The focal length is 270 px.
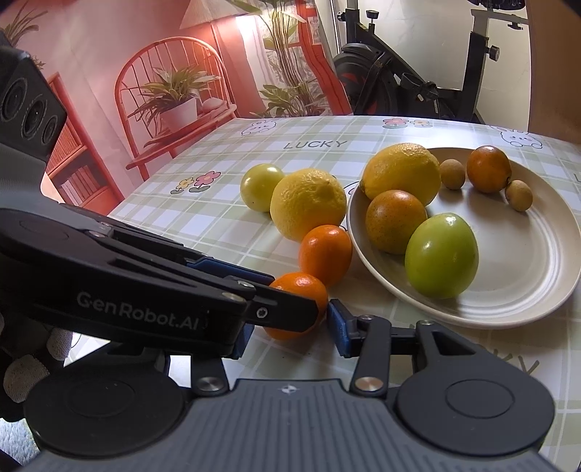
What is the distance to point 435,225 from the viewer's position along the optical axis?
133mm

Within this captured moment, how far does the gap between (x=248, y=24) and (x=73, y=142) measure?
745 mm

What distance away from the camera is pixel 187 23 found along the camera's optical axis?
0.638 m

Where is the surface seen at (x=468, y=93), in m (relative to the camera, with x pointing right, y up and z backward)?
(0.619, 0.502, -0.674)

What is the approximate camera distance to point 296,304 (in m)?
0.124

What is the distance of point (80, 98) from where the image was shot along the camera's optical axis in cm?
56.7

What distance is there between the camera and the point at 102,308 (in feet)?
0.179

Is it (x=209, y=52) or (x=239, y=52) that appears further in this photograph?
(x=239, y=52)

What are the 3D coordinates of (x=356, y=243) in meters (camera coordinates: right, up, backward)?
(0.043, -0.002, -0.168)

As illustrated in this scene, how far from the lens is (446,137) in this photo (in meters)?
0.298

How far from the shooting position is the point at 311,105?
3.475 ft

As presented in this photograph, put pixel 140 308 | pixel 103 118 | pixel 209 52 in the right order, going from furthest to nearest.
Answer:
pixel 209 52
pixel 103 118
pixel 140 308

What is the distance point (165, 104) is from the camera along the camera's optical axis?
2.456ft

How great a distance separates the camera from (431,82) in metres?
0.644

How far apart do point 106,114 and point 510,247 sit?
0.976m

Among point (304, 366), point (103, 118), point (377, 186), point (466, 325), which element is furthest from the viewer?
point (103, 118)

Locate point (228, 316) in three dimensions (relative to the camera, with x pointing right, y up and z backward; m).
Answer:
(-0.018, -0.023, -0.077)

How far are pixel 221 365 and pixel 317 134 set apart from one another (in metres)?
0.377

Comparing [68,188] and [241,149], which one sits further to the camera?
[68,188]

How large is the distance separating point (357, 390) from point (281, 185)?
16.2cm

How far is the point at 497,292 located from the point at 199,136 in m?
0.966

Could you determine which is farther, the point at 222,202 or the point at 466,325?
the point at 222,202

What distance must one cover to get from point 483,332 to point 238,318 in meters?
0.141
